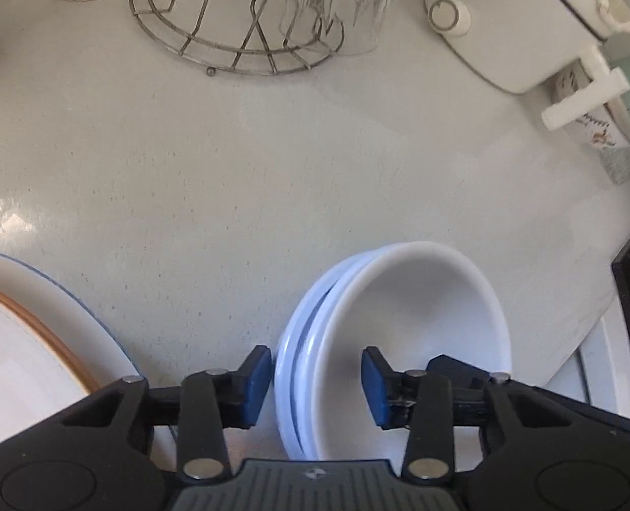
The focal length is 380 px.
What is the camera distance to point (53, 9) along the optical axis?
0.18 meters

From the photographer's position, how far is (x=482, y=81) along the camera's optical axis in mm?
340

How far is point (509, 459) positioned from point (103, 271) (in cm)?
17.7

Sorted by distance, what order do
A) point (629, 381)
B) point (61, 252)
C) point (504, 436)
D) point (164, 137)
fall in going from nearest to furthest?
point (504, 436) < point (61, 252) < point (164, 137) < point (629, 381)

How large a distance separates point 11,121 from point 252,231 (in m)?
0.16

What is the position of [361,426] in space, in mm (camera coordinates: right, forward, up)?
(23, 180, -87)

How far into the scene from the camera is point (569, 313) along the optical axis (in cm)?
30.4

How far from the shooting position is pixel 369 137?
9.86 inches

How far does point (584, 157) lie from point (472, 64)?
0.23m

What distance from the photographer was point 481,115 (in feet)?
1.05

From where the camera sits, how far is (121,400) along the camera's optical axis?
85mm

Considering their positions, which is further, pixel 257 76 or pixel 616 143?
pixel 616 143

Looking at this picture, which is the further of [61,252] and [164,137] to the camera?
[164,137]

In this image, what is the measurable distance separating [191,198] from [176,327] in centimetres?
6.7

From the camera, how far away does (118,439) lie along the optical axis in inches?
2.44

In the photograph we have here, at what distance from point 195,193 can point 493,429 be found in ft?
0.57

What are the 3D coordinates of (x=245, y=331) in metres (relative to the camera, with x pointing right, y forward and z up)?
(-0.034, 0.184, -0.037)

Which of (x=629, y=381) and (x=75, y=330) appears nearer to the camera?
(x=75, y=330)

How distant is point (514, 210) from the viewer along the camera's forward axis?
299 mm

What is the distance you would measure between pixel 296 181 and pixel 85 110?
13.3 cm

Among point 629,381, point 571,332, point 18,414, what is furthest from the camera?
point 629,381

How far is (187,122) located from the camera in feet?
0.66

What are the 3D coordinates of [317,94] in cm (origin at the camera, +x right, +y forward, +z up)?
(0.2, 24.3, 10.9)
